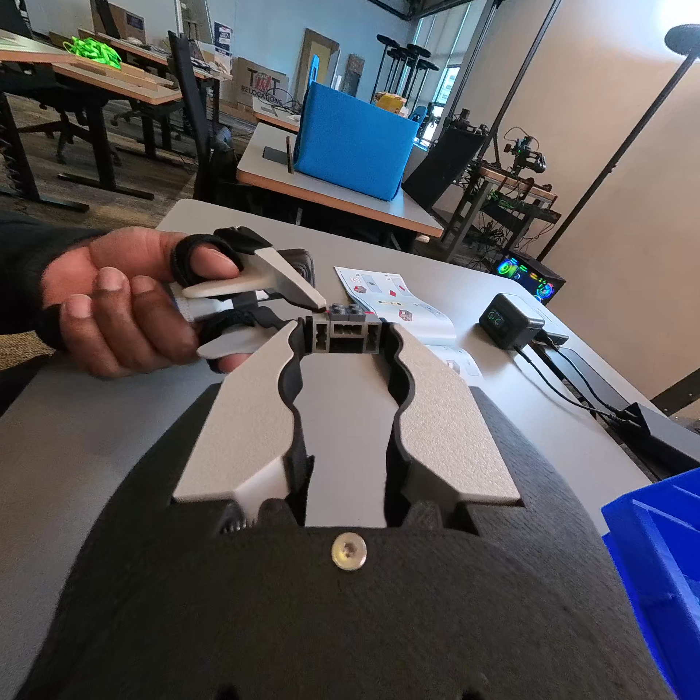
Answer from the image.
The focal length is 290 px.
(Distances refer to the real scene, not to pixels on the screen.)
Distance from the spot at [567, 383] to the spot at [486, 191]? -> About 248.5 cm.
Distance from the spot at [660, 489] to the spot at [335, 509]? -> About 23.6 cm.
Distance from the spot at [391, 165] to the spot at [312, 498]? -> About 119.7 cm.
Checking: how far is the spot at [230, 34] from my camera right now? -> 428.3 cm from the camera.
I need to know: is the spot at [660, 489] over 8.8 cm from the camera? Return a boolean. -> True
